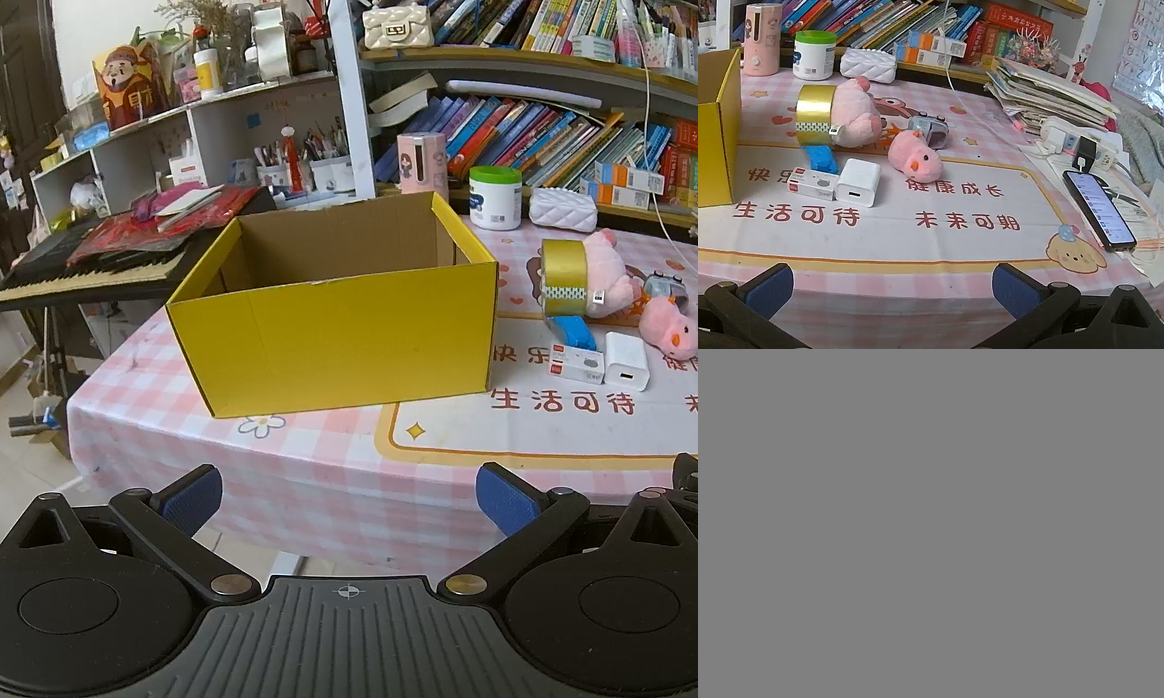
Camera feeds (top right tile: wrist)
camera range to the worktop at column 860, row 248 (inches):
11.7
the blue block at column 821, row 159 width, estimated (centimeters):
3.1
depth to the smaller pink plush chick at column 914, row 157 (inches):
14.9
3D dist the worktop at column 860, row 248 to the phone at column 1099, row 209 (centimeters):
36.1
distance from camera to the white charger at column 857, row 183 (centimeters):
33.3
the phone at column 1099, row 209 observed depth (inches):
15.5
